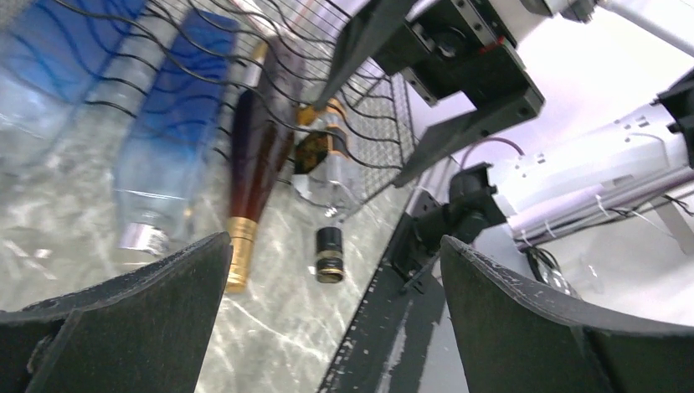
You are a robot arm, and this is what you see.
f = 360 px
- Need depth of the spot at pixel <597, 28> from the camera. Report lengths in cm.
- About 58.3 cm.
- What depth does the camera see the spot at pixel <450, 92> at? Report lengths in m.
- 0.310 m or so.
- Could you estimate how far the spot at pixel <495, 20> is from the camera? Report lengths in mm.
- Depth: 247 mm.
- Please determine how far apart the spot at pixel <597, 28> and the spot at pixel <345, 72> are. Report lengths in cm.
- 55.4 cm
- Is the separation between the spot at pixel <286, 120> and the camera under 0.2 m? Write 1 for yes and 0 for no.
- 0
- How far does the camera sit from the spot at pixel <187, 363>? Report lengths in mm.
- About 111 mm from the camera.
